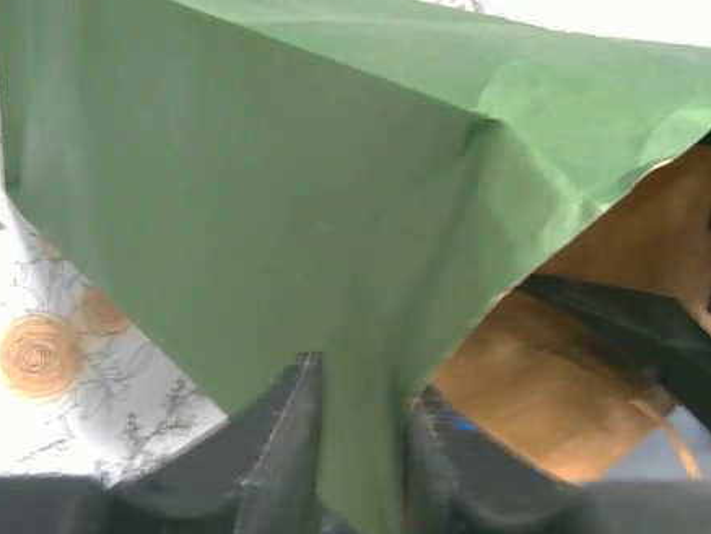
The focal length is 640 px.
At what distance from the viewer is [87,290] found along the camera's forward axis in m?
0.31

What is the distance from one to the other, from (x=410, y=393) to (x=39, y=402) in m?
0.23

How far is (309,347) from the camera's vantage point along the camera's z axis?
0.14m

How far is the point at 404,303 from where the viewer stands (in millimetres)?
120

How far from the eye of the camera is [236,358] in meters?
0.16

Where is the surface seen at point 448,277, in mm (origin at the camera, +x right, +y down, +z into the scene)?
(16, 2, 112)

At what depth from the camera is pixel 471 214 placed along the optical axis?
109 mm

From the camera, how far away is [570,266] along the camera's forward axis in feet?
0.92

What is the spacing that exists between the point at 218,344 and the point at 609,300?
0.525 feet

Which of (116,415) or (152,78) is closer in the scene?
(152,78)

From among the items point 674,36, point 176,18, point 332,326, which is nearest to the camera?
point 332,326

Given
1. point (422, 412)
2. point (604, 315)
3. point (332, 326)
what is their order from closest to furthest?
point (422, 412)
point (332, 326)
point (604, 315)

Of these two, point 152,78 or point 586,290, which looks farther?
point 586,290

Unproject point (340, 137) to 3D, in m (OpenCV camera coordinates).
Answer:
(-0.003, -0.025, 0.126)

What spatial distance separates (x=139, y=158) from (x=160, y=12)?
4.2 cm

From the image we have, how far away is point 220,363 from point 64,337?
16.6cm

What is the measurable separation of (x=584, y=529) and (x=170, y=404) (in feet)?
1.05

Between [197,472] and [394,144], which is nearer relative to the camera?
[197,472]

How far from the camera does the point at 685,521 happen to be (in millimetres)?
31

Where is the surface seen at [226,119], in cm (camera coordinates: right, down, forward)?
(-3.0, -3.4, 15.1)

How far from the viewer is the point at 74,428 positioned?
0.964ft

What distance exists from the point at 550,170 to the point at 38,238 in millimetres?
271

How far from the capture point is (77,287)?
30.9 centimetres
